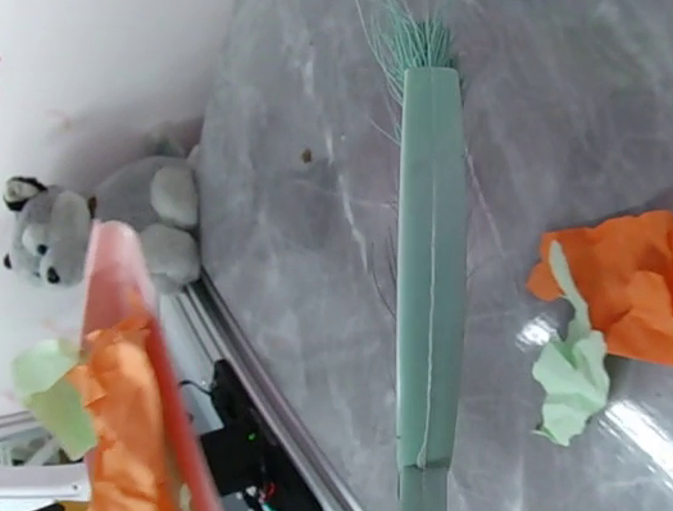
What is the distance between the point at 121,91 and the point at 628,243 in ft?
1.733

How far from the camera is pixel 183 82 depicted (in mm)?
571

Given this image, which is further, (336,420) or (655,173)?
(336,420)

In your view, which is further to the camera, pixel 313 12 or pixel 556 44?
pixel 313 12

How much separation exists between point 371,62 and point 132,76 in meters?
0.338

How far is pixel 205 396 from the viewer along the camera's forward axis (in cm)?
59.4

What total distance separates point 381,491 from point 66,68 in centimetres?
50.1

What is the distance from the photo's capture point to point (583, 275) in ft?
0.685

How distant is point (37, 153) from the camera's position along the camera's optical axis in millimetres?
522

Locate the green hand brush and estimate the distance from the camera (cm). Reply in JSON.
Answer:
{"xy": [428, 292], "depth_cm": 7.3}

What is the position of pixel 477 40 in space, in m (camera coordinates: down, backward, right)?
(-0.110, -0.250, 0.067)

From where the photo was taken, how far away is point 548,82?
0.723 feet

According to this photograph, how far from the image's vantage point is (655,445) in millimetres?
189

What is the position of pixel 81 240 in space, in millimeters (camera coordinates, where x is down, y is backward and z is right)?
(-20, -495, -257)

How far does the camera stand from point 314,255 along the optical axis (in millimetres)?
386

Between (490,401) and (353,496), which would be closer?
(490,401)

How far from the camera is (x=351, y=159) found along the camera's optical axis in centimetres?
34.1

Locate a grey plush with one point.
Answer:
[95, 222]

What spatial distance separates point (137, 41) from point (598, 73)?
18.76 inches
